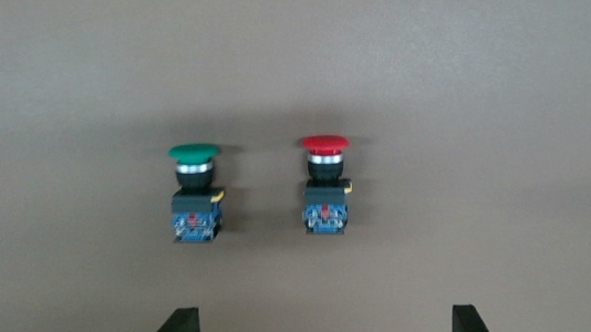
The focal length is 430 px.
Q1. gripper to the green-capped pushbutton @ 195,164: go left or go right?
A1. left

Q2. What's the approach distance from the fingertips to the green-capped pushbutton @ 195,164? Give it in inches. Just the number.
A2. 7.8

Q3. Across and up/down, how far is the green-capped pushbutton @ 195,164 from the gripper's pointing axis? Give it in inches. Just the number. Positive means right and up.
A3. [-4.7, 1.3]

